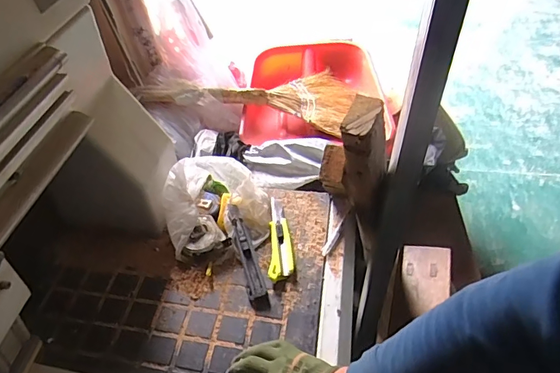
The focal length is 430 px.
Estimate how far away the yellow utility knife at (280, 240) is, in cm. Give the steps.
Edge pixels: (275, 198), (275, 284)
Actual size across the line of sight: about 15.2 cm
Apparent size = 284 - 198 = 86 px
Distance = focal length * actual size / apparent size = 430 * 15.2 / 86 = 76.0 cm
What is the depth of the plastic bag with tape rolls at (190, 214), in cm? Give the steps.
Edge pixels: (163, 208), (270, 208)
Actual size across the line of sight: about 19.5 cm
Apparent size = 270 - 163 = 107 px
Distance = focal length * actual size / apparent size = 430 * 19.5 / 107 = 78.4 cm
